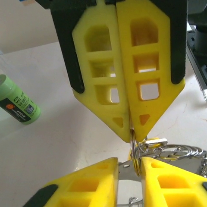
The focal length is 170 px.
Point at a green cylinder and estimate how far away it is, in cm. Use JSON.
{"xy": [14, 100], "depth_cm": 32.8}
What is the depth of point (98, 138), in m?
0.31
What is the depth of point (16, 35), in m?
0.67
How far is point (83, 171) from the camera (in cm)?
7.6
